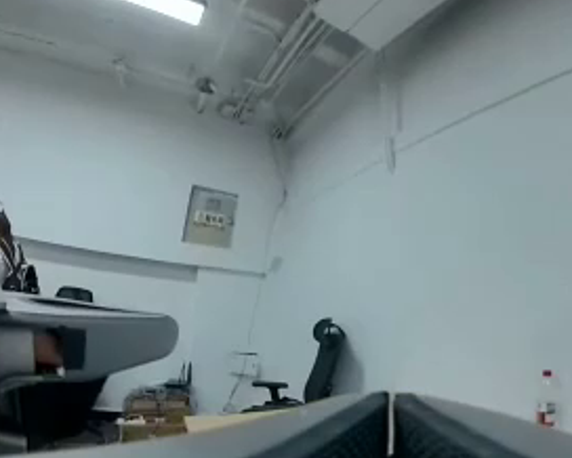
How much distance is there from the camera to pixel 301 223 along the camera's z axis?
2.95m

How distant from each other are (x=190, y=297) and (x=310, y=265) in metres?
1.26

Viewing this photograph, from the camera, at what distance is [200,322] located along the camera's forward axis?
3.08 m

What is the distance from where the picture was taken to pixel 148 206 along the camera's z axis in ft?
10.08

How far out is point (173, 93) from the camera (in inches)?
130.71

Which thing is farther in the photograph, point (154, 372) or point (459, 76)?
point (154, 372)

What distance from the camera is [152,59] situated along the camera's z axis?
2.94 m

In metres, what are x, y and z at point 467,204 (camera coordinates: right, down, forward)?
(0.823, -0.118, 1.285)

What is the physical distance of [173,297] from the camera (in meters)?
3.05

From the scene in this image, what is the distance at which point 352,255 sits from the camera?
82.39 inches

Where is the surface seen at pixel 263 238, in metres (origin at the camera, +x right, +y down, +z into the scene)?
(-0.232, 0.098, 3.414)

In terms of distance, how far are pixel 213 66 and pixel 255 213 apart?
4.833 ft

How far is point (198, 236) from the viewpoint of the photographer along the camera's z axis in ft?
10.48

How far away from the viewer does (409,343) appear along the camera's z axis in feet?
4.81

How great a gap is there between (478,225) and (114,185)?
3.04 meters

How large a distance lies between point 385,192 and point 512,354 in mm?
1215

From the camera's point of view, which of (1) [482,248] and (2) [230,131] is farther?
(2) [230,131]

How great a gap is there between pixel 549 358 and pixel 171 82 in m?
3.71

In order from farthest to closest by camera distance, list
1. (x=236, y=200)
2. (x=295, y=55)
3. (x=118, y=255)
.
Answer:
(x=236, y=200), (x=118, y=255), (x=295, y=55)

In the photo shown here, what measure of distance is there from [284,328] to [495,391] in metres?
2.07

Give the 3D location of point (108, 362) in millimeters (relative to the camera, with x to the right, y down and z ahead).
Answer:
(-102, 71, 170)

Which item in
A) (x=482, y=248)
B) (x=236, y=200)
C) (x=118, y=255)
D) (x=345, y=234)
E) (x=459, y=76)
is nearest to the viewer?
(x=482, y=248)

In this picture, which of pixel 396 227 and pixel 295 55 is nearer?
pixel 396 227
